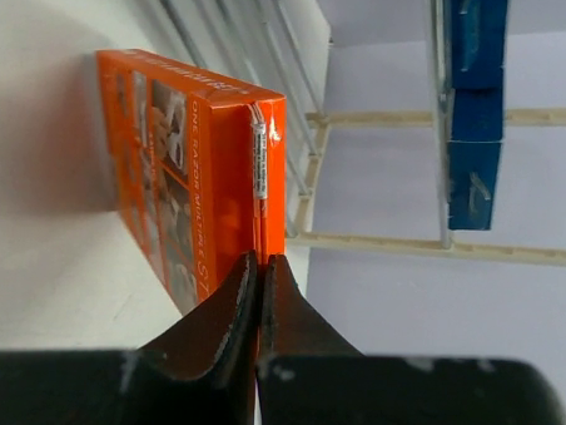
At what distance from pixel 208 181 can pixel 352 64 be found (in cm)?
67.4

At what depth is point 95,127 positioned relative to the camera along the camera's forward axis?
29.3cm

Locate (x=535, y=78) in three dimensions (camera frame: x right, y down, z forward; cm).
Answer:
(34.9, -18.5, 67.1)

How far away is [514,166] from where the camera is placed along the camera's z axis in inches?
26.19

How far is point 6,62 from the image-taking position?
9.22 inches

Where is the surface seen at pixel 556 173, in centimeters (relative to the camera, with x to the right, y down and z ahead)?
(36.2, -5.1, 64.5)

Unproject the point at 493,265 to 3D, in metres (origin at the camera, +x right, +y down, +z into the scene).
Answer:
(0.282, 0.070, 0.656)

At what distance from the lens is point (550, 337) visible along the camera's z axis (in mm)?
620

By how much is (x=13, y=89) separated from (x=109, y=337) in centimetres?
16.0

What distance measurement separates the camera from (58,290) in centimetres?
27.1

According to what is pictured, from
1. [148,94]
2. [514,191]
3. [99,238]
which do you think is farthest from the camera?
[514,191]

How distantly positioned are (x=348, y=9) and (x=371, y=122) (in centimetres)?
18.5

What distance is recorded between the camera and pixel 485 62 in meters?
0.309

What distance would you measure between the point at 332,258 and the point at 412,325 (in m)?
0.147

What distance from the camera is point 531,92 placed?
67.0cm

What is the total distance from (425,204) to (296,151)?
9.30 inches

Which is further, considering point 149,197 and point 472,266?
point 472,266

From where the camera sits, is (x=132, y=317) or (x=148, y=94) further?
(x=132, y=317)

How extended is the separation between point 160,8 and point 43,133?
13.9 cm

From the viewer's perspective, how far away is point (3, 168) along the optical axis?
23.6cm

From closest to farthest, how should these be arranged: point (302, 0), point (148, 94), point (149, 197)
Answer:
1. point (148, 94)
2. point (149, 197)
3. point (302, 0)

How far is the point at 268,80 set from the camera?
48.6cm

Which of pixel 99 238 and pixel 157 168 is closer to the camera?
pixel 157 168
